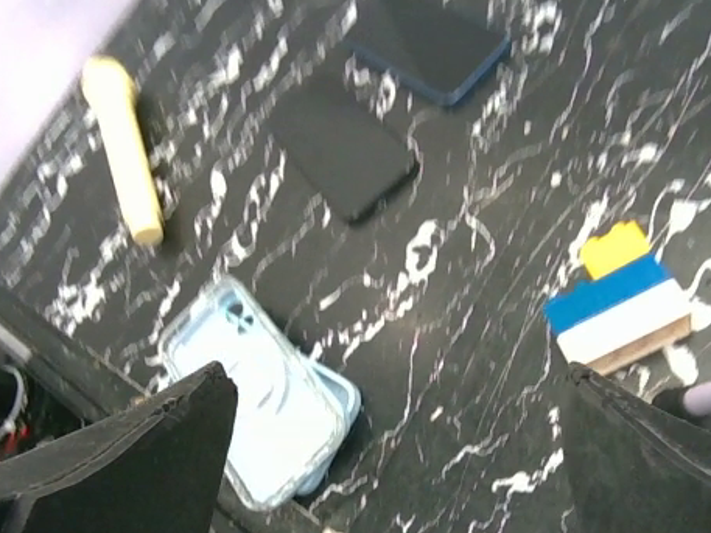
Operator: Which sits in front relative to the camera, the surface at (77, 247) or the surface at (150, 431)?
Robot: surface at (150, 431)
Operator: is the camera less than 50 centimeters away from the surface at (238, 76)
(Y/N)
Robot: N.
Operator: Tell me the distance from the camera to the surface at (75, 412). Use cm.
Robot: 50.1
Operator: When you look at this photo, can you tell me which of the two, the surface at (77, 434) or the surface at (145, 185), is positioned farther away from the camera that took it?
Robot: surface at (145, 185)
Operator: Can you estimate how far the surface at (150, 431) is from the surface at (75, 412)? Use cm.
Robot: 45.1
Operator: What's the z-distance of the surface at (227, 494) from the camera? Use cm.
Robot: 40.6
